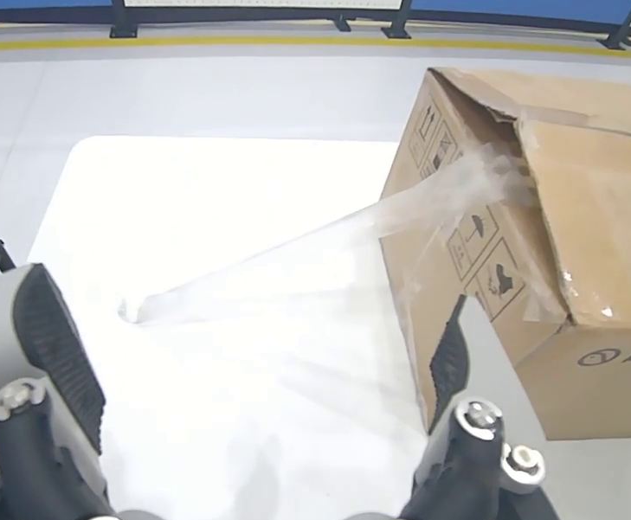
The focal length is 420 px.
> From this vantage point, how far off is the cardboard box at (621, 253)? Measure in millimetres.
216 millimetres.
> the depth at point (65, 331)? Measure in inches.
3.8 inches.
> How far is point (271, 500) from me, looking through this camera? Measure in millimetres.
264 millimetres.
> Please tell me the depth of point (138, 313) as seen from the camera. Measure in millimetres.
330 millimetres.
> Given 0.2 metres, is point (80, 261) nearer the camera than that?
No.
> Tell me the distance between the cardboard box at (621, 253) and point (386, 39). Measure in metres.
2.443 metres.
